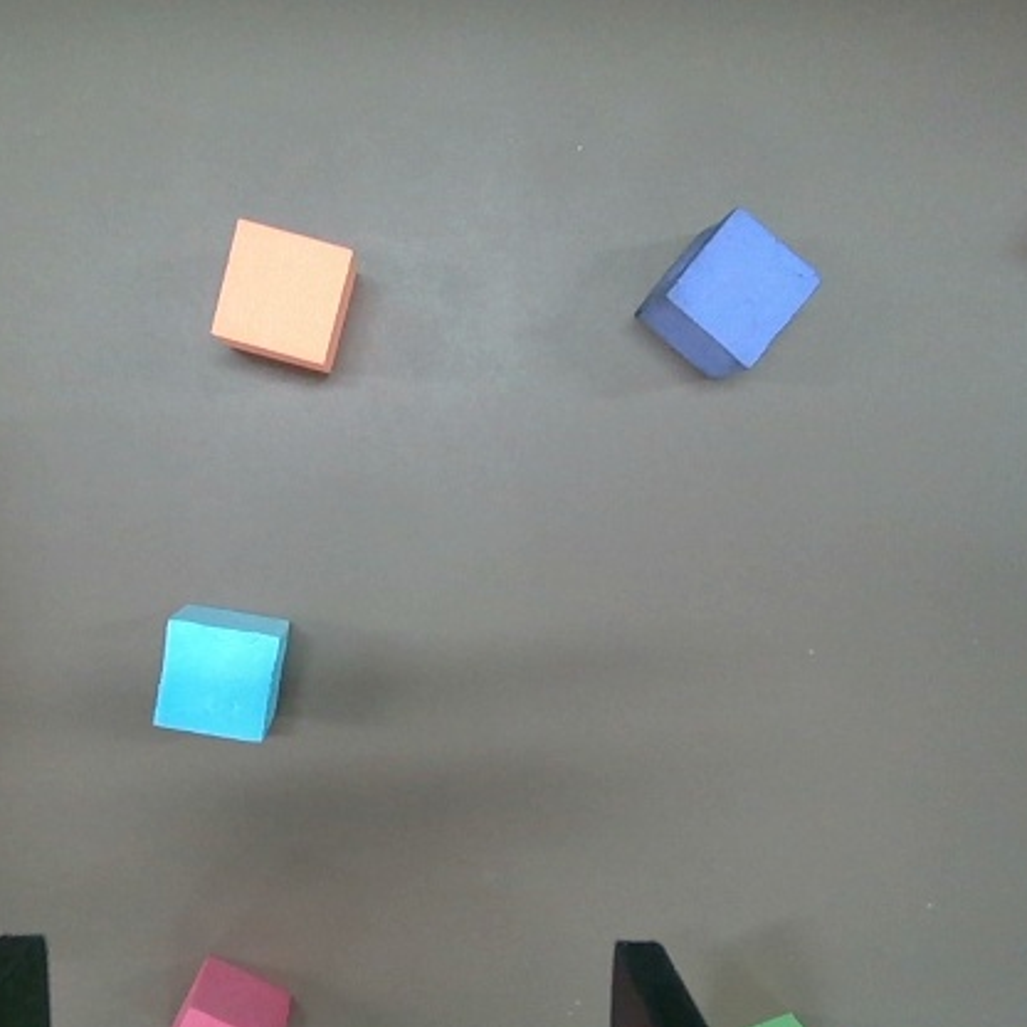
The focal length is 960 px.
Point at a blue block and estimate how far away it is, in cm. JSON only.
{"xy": [736, 287], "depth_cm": 49.0}
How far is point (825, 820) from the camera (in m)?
0.597
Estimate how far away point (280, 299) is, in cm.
48.6
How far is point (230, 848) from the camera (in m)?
0.593
